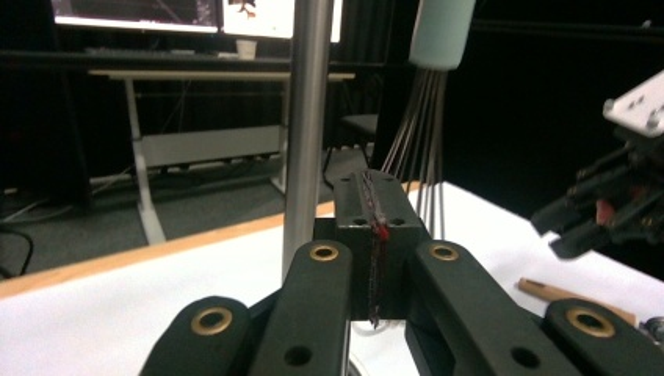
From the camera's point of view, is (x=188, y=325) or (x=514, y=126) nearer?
(x=188, y=325)

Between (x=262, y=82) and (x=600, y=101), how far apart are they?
153.3 centimetres

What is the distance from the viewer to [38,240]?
1.42 m

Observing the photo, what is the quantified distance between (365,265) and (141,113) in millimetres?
1861

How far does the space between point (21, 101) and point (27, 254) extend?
2.001 ft

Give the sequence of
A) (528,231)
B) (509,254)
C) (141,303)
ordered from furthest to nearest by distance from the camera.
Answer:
1. (528,231)
2. (509,254)
3. (141,303)

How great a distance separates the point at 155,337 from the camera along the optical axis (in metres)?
0.32

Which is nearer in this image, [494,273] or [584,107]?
[494,273]

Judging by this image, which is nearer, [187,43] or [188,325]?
[188,325]

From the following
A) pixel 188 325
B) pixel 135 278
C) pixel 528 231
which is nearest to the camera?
pixel 188 325

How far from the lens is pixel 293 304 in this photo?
56 millimetres

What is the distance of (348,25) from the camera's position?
2281mm

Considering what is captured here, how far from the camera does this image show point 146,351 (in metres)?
0.31

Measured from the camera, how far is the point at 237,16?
1.47 metres

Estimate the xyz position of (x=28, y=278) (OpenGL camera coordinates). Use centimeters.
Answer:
(-35.8, -10.6, -39.9)

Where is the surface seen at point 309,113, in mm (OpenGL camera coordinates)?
(-12, 38, -175)

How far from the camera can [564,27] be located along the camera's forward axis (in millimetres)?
1059

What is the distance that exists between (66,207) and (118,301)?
5.426 feet

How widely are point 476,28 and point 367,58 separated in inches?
49.50

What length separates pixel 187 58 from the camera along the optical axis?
985mm

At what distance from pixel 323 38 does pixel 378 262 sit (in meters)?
0.12

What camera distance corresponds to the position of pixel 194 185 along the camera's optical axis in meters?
1.96

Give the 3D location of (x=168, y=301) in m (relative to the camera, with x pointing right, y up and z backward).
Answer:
(-0.176, -0.121, -0.363)
